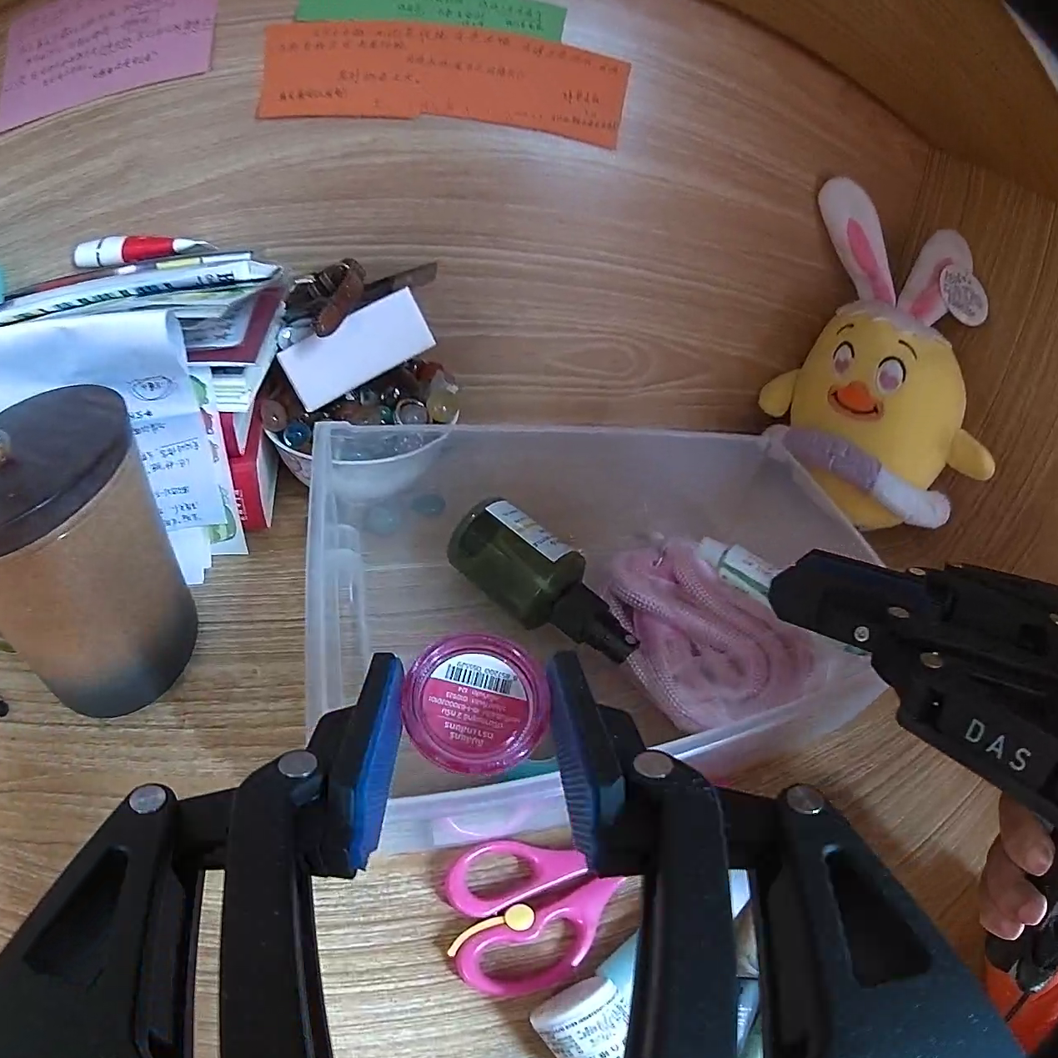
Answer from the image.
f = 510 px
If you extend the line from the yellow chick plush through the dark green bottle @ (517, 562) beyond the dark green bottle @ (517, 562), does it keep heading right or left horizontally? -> left
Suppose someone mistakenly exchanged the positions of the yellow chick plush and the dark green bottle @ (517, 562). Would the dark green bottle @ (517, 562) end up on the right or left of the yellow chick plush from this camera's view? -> right
